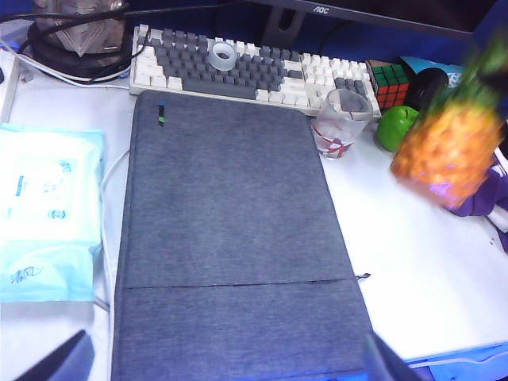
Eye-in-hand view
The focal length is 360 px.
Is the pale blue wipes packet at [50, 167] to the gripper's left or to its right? left
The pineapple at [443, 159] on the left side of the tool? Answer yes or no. no
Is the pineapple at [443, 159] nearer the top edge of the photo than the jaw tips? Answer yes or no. yes
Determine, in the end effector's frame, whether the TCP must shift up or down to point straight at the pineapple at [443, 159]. down
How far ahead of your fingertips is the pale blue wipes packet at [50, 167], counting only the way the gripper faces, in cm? 28.9
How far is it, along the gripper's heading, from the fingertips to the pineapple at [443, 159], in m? 0.297
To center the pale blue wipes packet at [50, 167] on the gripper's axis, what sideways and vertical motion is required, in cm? left 22.1; down 8.8
